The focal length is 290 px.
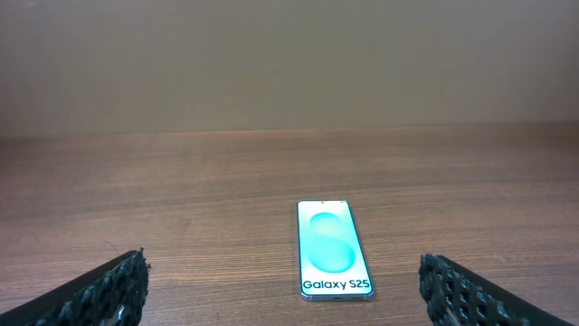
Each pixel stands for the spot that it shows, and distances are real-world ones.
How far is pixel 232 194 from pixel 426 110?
0.46 meters

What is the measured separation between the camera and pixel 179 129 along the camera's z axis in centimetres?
59.5

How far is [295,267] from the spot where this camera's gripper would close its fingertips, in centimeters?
22.5

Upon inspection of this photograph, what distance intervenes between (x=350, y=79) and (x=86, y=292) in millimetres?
569

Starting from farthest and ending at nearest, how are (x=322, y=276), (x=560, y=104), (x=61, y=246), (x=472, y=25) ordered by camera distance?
(x=560, y=104), (x=472, y=25), (x=61, y=246), (x=322, y=276)

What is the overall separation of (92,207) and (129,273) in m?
0.37

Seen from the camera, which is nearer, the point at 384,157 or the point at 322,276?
the point at 322,276

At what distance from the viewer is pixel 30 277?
0.29m

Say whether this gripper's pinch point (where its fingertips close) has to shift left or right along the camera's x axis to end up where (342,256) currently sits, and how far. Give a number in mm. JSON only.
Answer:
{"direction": "right", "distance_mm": 57}

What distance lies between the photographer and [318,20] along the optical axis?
516 mm

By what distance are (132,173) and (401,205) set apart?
0.41 m

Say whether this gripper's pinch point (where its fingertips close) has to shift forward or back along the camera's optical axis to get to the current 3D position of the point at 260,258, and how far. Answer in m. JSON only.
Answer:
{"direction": "forward", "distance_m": 0.221}

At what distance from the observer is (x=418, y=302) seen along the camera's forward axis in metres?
0.27

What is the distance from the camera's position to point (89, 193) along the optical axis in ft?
1.36

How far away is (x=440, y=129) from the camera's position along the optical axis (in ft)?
2.04

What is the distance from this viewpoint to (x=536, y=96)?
63.6 cm

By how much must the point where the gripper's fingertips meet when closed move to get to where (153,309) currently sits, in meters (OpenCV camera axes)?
(-0.123, 0.098, 0.168)

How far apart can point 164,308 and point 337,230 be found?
19.7cm

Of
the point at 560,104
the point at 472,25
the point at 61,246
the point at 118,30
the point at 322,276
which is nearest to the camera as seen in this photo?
the point at 322,276

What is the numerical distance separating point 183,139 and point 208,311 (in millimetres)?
385

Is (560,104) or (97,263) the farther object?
(560,104)

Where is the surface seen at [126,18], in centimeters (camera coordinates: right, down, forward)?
(-27.4, -24.3, 48.6)

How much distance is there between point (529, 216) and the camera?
0.38 m

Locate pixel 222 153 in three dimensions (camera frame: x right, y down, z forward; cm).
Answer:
(-12.2, -1.9, 52.8)

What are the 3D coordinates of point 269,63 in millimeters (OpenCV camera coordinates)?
(-39, -186, 546)

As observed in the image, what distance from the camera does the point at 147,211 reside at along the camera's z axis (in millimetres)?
383
